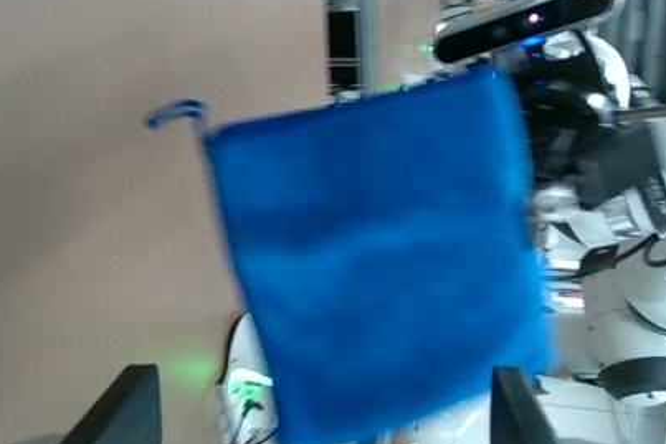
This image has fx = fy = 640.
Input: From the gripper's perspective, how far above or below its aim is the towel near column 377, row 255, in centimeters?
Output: 2.3 centimetres up
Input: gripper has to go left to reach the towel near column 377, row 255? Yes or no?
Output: No
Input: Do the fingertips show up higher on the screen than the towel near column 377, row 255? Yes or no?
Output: No
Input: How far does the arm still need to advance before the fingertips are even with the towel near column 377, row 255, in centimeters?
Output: 8.4 centimetres
